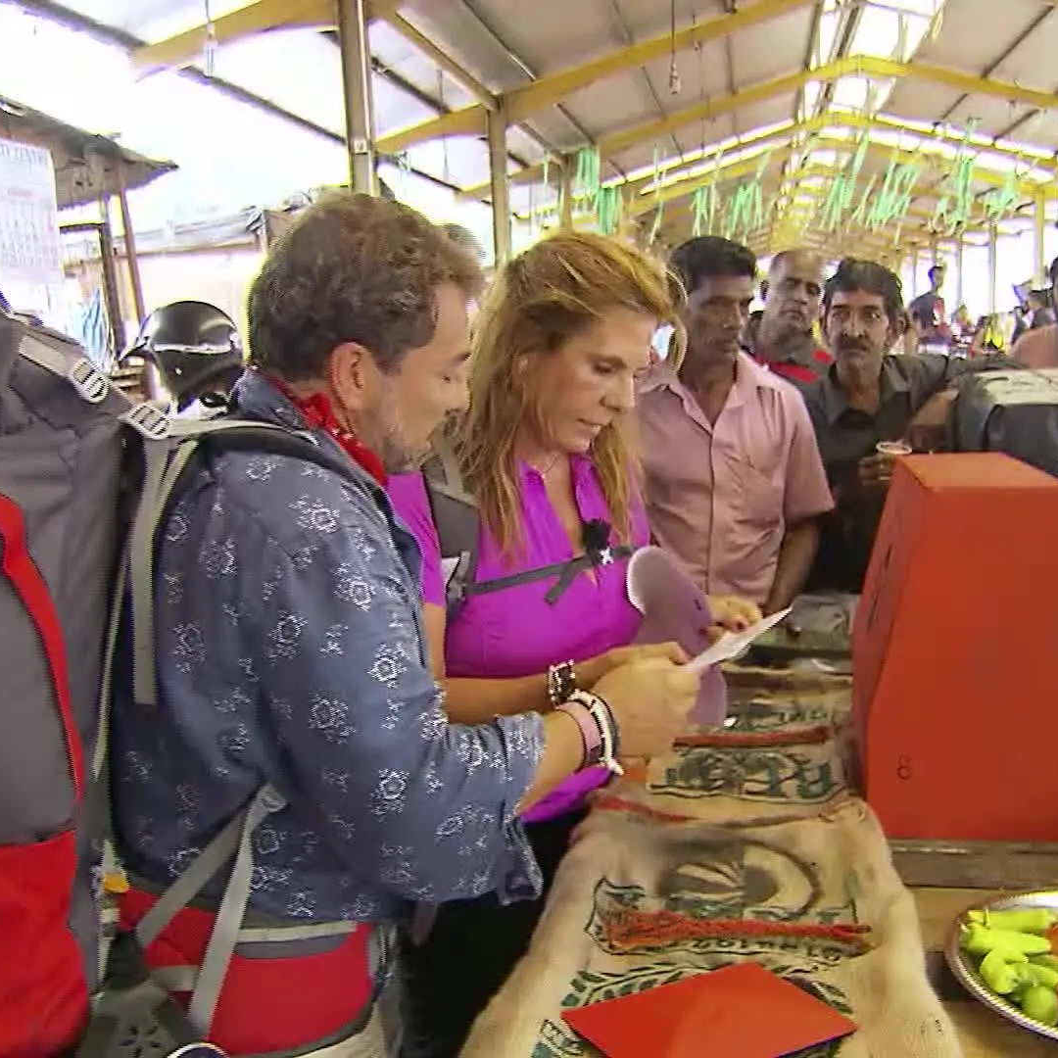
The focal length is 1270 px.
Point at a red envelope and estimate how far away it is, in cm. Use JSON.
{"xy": [709, 1019], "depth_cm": 126.2}
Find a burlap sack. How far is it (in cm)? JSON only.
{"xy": [726, 919], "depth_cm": 146.3}
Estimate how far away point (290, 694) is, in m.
1.129
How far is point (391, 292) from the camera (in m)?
1.292
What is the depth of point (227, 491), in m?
1.138
